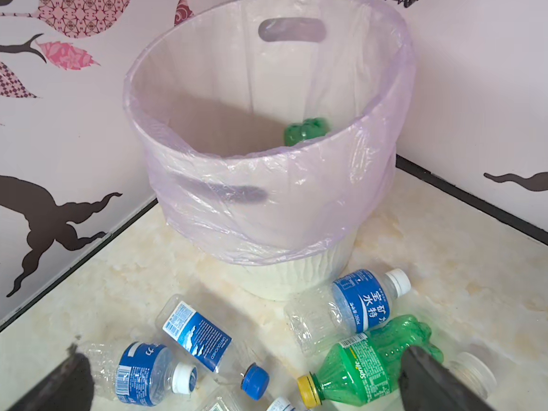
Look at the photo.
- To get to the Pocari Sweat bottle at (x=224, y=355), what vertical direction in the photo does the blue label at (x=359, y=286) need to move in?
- down
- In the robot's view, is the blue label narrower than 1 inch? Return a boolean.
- false
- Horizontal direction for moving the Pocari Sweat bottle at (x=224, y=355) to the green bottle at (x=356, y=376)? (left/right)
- right
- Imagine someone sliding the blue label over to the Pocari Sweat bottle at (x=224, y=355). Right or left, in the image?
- left
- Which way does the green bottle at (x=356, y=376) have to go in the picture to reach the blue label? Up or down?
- up
